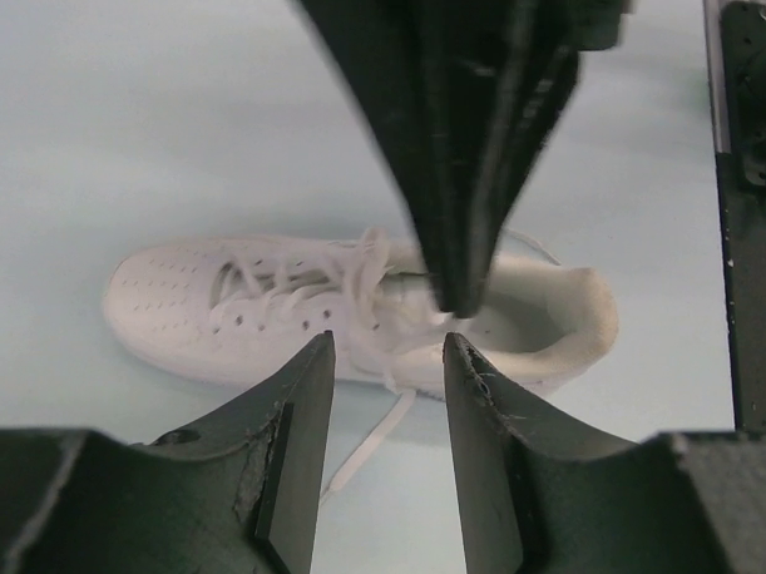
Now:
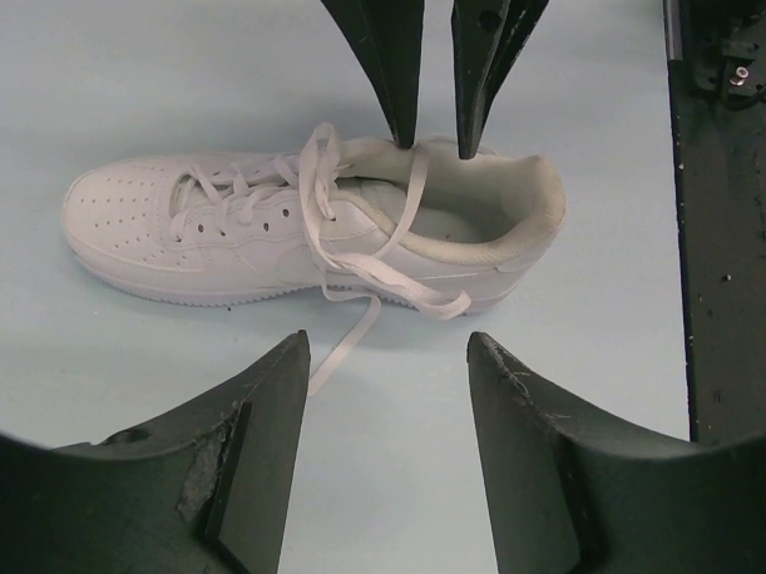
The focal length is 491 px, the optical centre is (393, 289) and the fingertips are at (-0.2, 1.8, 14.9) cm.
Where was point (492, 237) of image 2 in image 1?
[537, 347]
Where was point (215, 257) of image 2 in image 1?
[249, 348]
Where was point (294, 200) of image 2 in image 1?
[337, 303]
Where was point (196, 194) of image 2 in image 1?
[237, 284]
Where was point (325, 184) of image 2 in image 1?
[370, 290]
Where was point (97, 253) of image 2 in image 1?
[136, 336]
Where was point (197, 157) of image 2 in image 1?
[242, 242]
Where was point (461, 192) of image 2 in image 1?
[506, 291]
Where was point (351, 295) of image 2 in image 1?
[384, 388]
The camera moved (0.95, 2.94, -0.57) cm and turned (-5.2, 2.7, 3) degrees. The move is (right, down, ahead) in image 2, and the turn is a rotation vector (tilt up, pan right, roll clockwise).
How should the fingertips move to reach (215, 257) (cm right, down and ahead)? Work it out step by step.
In image 1: (249, 348)
Lens distortion: small
Corrected for the turn = (249, 348) rotated by (5.2, -2.7, -3) degrees = (227, 312)
Disparity in y = 312 - 257 = 55 px
Pixels from centre = 312 - 289 = 23 px
Depth = (focal length * move down - pixels from centre * move ahead) / disparity = (491 * 2.94 - 23 * (-0.57)) / 55 = (1443.54 - (-13.11)) / 55 = 1456.65 / 55 = 26.5 cm
Right of the camera = (x - centre x) * depth / focal length = (215 - 393) * 26.5 / 491 = -9.6 cm
Down from the camera = (y - centre y) * depth / focal length = (257 - 289) * 26.5 / 491 = -1.7 cm
Offset = (right, down, depth) - fingertips = (-9.6, -1.7, 26.5) - (-0.2, 1.8, 14.9) = (-9.4, -3.5, 11.6) cm
If I closed now, would that point be between the fingertips? no
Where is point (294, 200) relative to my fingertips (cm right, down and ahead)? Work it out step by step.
In image 1: (337, 303)
Lens distortion: small
Corrected for the turn = (337, 303) rotated by (5.2, -2.7, -3) degrees = (313, 262)
Disparity in y = 262 - 200 = 62 px
Pixels from centre = 262 - 289 = -27 px
Depth = (focal length * move down - pixels from centre * move ahead) / disparity = (491 * 2.94 - (-27) * (-0.57)) / 62 = (1443.54 - 15.39) / 62 = 1428.15 / 62 = 23.0 cm
Right of the camera = (x - centre x) * depth / focal length = (294 - 393) * 23.0 / 491 = -4.6 cm
Down from the camera = (y - centre y) * depth / focal length = (200 - 289) * 23.0 / 491 = -4.2 cm
Offset = (right, down, depth) - fingertips = (-4.6, -4.2, 23.0) - (-0.2, 1.8, 14.9) = (-4.4, -6.0, 8.1) cm
If I closed now, would that point be between the fingertips? no
